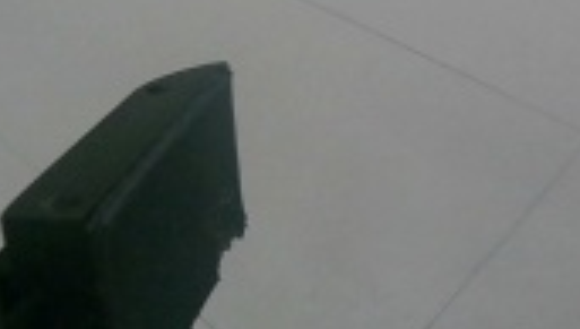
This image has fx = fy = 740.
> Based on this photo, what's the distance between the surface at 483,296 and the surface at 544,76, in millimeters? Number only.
70
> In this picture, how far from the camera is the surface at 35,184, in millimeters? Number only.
77
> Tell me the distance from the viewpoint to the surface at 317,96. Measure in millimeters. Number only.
208
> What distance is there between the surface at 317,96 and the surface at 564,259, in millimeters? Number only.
83
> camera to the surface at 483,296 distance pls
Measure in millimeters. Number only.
157
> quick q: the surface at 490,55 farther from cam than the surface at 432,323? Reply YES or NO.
YES
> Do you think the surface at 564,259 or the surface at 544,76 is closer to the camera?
surface at 564,259
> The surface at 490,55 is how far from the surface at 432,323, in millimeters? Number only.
84
